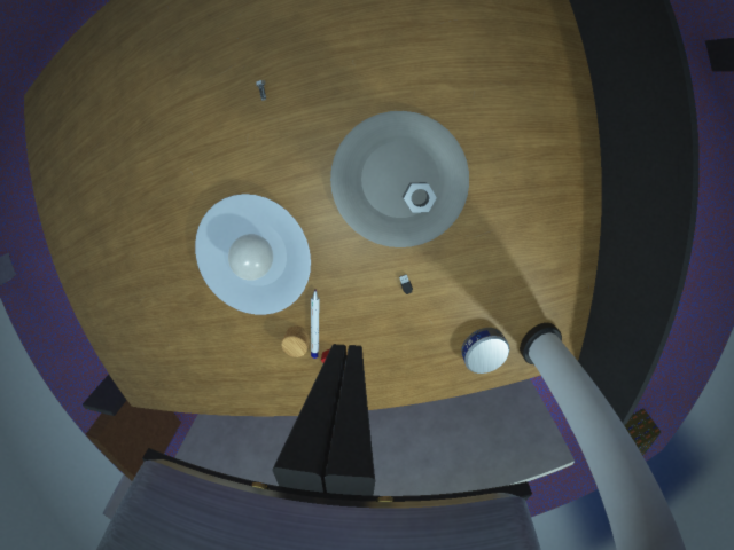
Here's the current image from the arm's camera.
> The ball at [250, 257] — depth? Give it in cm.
about 36.0 centimeters
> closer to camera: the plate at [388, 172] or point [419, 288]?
the plate at [388, 172]
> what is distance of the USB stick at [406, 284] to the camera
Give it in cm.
about 43.4 centimeters
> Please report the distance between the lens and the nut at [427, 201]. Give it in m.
about 0.378 meters
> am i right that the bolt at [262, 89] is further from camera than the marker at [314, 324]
no
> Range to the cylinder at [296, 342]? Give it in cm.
about 45.2 centimeters
